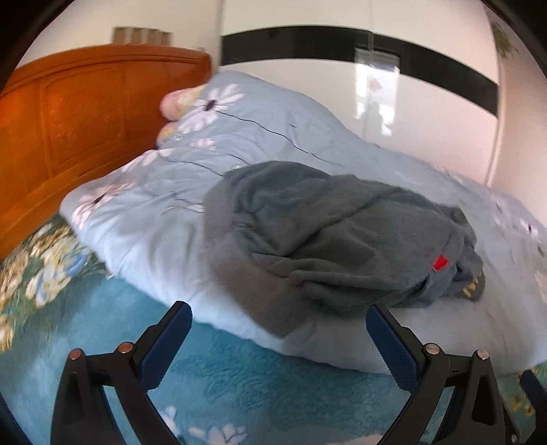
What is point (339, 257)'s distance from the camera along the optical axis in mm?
171

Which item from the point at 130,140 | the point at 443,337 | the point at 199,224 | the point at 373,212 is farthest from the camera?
the point at 130,140

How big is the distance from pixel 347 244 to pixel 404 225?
67mm

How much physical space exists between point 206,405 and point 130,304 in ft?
0.504

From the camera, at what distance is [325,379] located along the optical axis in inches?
5.88

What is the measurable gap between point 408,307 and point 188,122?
73.6 cm

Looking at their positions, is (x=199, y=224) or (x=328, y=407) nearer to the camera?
(x=328, y=407)

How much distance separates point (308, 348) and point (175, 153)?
1.744ft

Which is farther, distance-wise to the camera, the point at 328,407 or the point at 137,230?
the point at 137,230

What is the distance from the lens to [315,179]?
0.285m

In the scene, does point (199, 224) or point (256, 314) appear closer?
point (256, 314)

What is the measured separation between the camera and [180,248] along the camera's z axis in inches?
8.19

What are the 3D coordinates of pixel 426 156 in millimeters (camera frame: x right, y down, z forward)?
(958, -521, 1007)

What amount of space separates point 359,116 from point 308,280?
1.304 metres

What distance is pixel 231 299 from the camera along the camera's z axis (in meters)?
0.168

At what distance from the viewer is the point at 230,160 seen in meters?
0.458

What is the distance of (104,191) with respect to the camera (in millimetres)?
308

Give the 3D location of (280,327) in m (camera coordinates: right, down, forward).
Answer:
(0.003, 0.065, 0.143)

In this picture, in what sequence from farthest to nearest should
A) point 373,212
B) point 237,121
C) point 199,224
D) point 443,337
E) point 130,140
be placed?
point 130,140
point 237,121
point 199,224
point 373,212
point 443,337

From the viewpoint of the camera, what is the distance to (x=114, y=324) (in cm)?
17.5

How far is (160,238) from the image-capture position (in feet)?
0.703

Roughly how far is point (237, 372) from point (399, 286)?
0.152 meters

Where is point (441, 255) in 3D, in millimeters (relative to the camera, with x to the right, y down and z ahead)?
(149, 15, 144)
